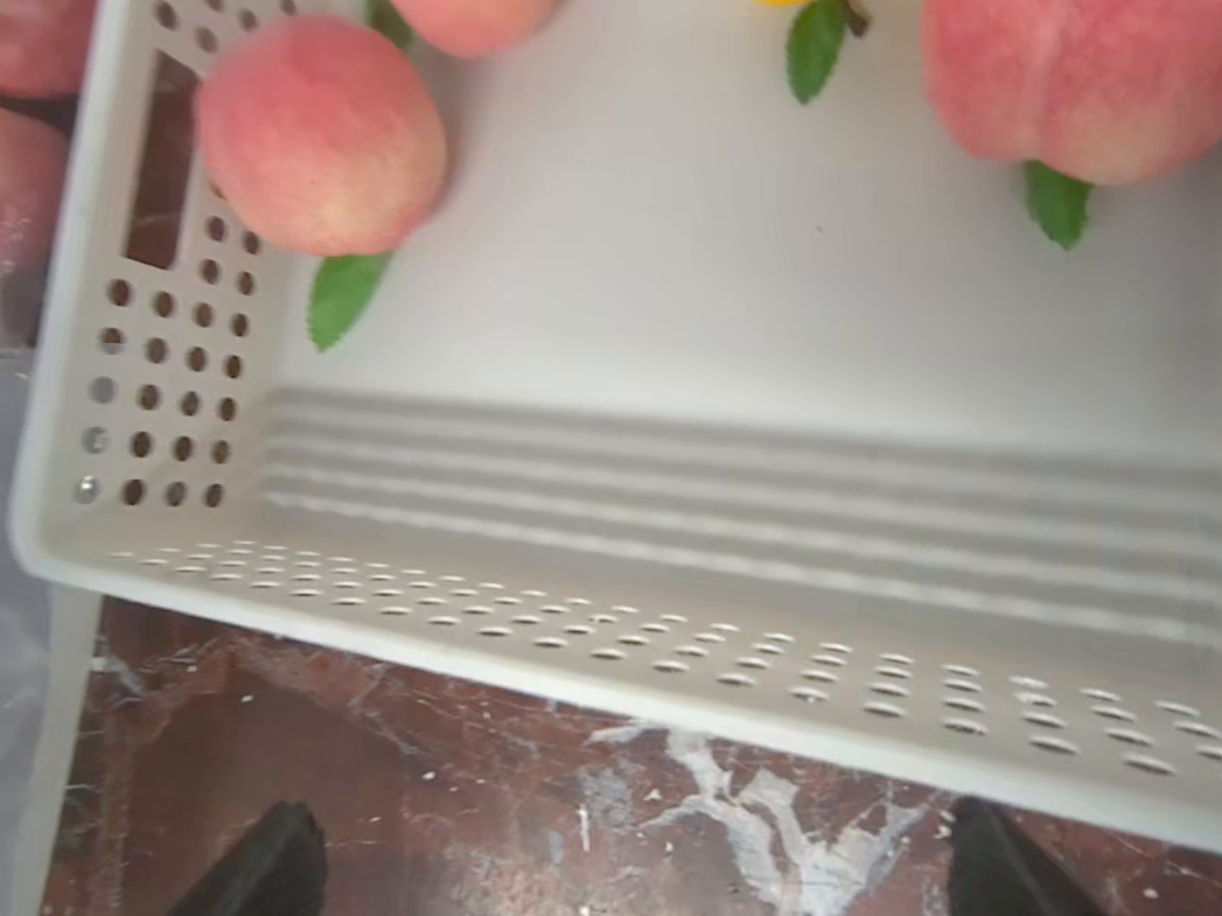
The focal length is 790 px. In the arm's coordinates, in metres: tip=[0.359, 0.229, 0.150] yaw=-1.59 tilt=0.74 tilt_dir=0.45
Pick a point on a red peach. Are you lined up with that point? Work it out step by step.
Red peach: at (321, 144)
Spot straight below the gripper: (749, 731)
Offset right in the picture ~ -0.131 m
Offset up in the picture ~ 0.142 m
Picture right, in the arm's axes = (cos(yaw), sin(yaw)) = (cos(-1.59), sin(-1.59)) = (-0.019, -1.000)
Picture up, in the arm's axes = (-sin(yaw), cos(yaw)) = (1.000, -0.019)
Move = offset right * picture right + offset up * picture up = -0.131 * (-0.019, -1.000) + 0.142 * (1.000, -0.019) = (0.144, 0.128) m
New position = tip + move = (0.359, 0.229) + (0.144, 0.128) = (0.503, 0.357) m
Length of the move = sqrt(0.144**2 + 0.128**2) = 0.193 m
Lined up (within 0.02 m)? 0.193 >= 0.02, so no
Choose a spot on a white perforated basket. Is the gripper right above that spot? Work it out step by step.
White perforated basket: at (734, 450)
Spot straight below the gripper: (749, 731)
Offset right in the picture ~ -0.023 m
Offset up in the picture ~ 0.059 m
Picture right, in the arm's axes = (cos(yaw), sin(yaw)) = (cos(-1.59), sin(-1.59)) = (-0.019, -1.000)
Picture up, in the arm's axes = (-sin(yaw), cos(yaw)) = (1.000, -0.019)
Move = offset right * picture right + offset up * picture up = -0.023 * (-0.019, -1.000) + 0.059 * (1.000, -0.019) = (0.059, 0.022) m
New position = tip + move = (0.359, 0.229) + (0.059, 0.022) = (0.418, 0.251) m
Length of the move = sqrt(0.059**2 + 0.022**2) = 0.063 m
Lined up (within 0.02 m)? 0.063 >= 0.02, so no
